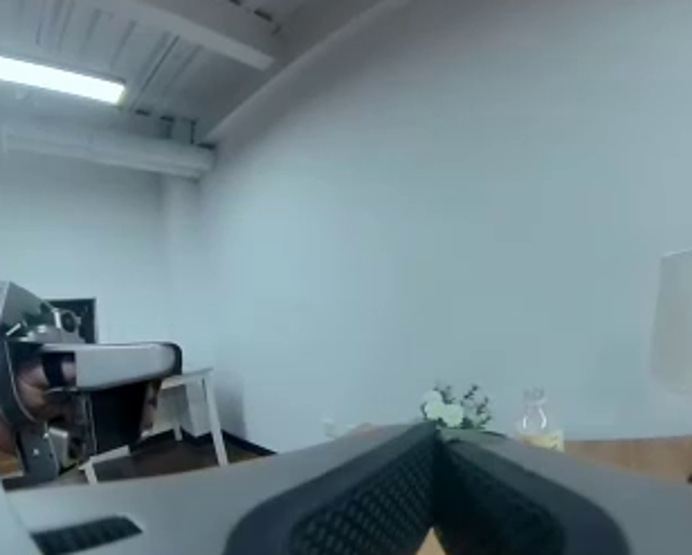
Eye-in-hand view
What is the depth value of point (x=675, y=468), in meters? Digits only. 0.334
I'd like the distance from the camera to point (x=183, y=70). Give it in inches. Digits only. 88.7
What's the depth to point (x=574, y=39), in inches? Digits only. 34.1
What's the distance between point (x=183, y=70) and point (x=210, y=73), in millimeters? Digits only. 200
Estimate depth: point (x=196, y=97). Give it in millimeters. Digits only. 2611
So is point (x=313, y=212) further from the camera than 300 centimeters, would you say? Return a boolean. false
